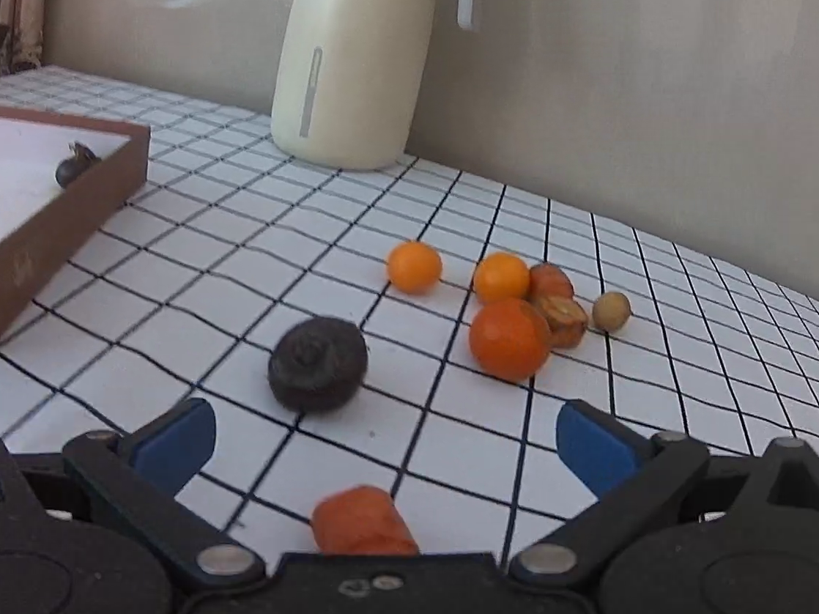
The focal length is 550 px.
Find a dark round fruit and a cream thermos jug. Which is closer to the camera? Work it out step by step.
Dark round fruit: pixel (319, 364), depth: about 21.8 cm
Cream thermos jug: pixel (363, 6), depth: about 41.7 cm
Depths: 21.8 < 41.7
Answer: dark round fruit
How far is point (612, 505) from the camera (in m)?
0.07
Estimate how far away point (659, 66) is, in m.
0.48
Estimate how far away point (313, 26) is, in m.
0.43
